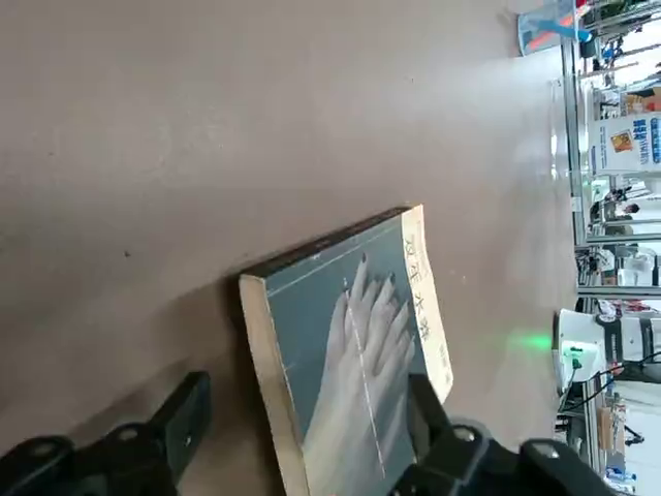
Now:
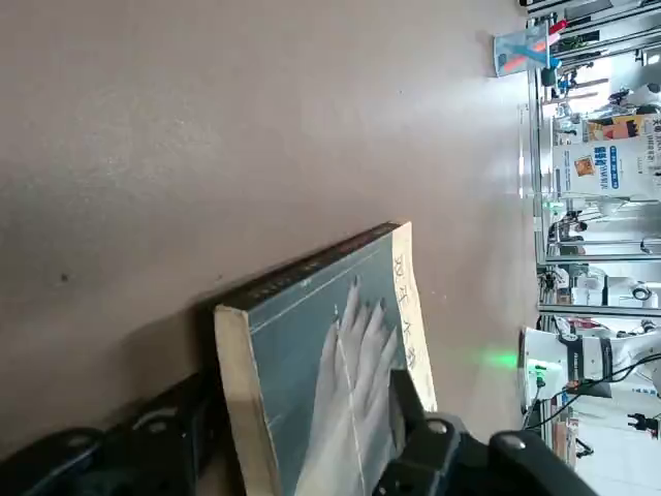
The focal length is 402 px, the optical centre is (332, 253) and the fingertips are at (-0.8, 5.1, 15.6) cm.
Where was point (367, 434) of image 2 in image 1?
[378, 393]
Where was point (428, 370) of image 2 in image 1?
[442, 342]
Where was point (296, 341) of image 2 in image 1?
[308, 306]
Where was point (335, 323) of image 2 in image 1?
[344, 293]
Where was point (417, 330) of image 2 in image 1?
[431, 305]
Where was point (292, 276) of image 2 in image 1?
[305, 251]
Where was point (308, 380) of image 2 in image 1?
[319, 339]
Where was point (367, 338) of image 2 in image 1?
[376, 308]
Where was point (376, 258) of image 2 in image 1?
[385, 238]
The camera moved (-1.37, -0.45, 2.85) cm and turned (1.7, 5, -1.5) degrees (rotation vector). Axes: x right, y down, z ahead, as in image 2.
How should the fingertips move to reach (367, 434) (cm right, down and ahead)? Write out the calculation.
In image 1: (378, 393)
Lens distortion: small
With the camera's turn undone = (378, 393) rotated by (-1.7, -5, 1.5) degrees = (339, 406)
Shift in x = 339 - 367 = -28 px
Pixels from centre = 339 - 332 = 7 px
Depth = (focal length * move right - pixels from centre * move ahead) / shift = (402 * (-1.37) - 7 * 2.85) / (-28) = (-550.74 - 19.95) / (-28) = -570.69 / (-28) = 20.4 cm
Right of the camera = (x - centre x) * depth / focal length = (367 - 332) * 20.4 / 402 = 1.8 cm
Down from the camera = (y - centre y) * depth / focal length = (434 - 253) * 20.4 / 402 = 9.2 cm
From the fingertips = (right, down, depth) - fingertips = (1.8, 9.2, 20.4) - (-0.8, 5.1, 15.6) = (2.6, 4.1, 4.8) cm
If I closed now, would that point be between the fingertips? no
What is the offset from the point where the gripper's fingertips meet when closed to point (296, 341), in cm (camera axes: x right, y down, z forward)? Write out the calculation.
In image 1: (308, 306)
Lens distortion: small
With the camera's turn undone = (308, 306) rotated by (-1.7, -5, 1.5) degrees = (271, 318)
Shift in x = 271 - 296 = -25 px
Pixels from centre = 271 - 332 = -61 px
Depth = (focal length * move right - pixels from centre * move ahead) / shift = (402 * (-1.37) - (-61) * 2.85) / (-25) = (-550.74 - (-173.85)) / (-25) = -376.89 / (-25) = 15.1 cm
Right of the camera = (x - centre x) * depth / focal length = (296 - 332) * 15.1 / 402 = -1.4 cm
Down from the camera = (y - centre y) * depth / focal length = (341 - 253) * 15.1 / 402 = 3.3 cm
From the fingertips = (right, down, depth) - fingertips = (-1.4, 3.3, 15.1) - (-0.8, 5.1, 15.6) = (-0.6, -1.8, -0.5) cm
If I closed now, would that point be between the fingertips? no
